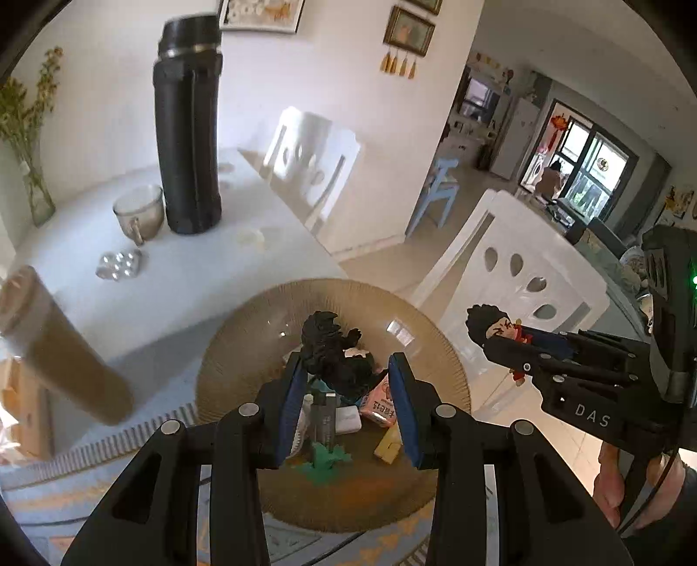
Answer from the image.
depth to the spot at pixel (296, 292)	0.300 m
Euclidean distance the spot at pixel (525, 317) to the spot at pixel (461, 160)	4.106 m
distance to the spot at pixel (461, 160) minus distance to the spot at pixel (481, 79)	1.022 m
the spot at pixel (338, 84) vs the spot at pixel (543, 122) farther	the spot at pixel (543, 122)
